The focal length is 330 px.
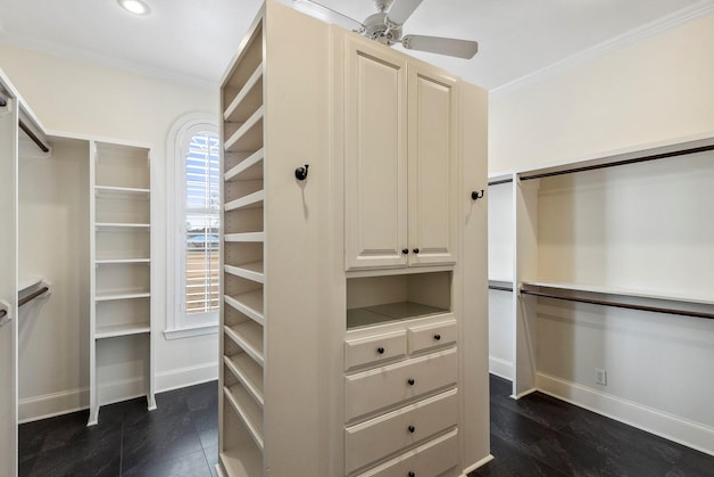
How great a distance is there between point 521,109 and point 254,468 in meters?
3.76

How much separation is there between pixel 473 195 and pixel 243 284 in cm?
151

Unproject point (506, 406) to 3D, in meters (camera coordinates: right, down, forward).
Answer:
(1.29, 1.45, 2.83)

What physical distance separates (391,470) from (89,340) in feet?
8.69

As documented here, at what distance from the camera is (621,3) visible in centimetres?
222

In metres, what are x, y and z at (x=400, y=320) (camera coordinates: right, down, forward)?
(0.24, 0.44, 1.78)

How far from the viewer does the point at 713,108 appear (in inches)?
87.4

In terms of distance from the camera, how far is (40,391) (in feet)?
8.55

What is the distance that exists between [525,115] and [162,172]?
3.60 meters

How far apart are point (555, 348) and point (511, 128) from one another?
2.25 m

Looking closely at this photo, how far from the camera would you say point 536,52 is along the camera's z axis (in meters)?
2.82

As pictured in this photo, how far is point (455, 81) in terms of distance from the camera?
1.94m

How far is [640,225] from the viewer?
254 centimetres

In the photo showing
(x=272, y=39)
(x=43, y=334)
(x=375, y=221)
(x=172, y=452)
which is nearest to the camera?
(x=272, y=39)

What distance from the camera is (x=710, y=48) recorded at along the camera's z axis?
2.23m

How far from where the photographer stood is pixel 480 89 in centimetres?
209

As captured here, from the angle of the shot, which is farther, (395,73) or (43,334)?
(43,334)

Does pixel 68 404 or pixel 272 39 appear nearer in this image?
pixel 272 39

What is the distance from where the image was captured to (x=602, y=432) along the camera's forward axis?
96.6 inches

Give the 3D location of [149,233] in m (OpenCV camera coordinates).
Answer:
(-1.83, -0.04, 2.88)

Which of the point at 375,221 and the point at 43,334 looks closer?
the point at 375,221

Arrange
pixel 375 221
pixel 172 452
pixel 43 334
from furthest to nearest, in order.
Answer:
1. pixel 43 334
2. pixel 172 452
3. pixel 375 221

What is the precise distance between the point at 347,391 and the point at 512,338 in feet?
8.18
